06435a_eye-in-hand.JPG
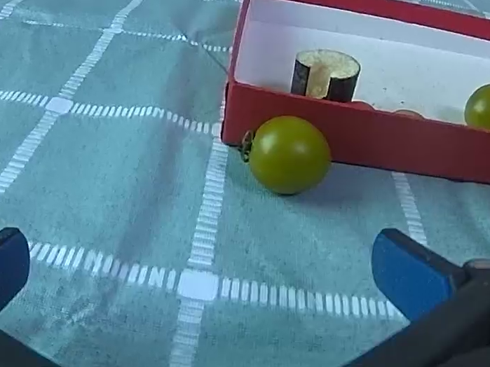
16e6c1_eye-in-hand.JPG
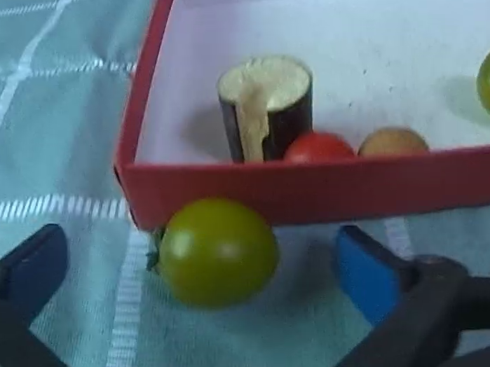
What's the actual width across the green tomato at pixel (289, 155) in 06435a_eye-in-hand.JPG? 3.5 cm
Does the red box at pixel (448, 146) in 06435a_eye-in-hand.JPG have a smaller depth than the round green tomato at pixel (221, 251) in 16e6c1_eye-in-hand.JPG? No
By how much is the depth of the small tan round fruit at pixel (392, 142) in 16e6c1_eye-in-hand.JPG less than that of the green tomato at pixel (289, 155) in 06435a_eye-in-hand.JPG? 4.8 cm
